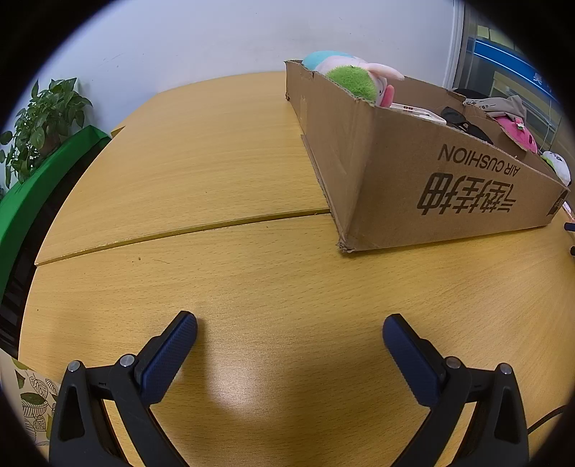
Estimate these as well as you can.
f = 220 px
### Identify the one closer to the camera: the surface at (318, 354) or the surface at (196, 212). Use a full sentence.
Of the surface at (196, 212) and the surface at (318, 354), the one nearer the lens is the surface at (318, 354).

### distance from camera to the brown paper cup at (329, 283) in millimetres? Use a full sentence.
I don't see the brown paper cup anywhere in the frame.

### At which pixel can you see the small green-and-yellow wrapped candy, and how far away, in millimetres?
I can't spot any small green-and-yellow wrapped candy.

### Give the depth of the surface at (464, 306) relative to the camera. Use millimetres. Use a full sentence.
The distance between the camera and the surface at (464, 306) comes out to 108 millimetres.

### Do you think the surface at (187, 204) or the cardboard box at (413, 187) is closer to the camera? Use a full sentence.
Depth-wise, of the surface at (187, 204) and the cardboard box at (413, 187), the nearer is the cardboard box at (413, 187).

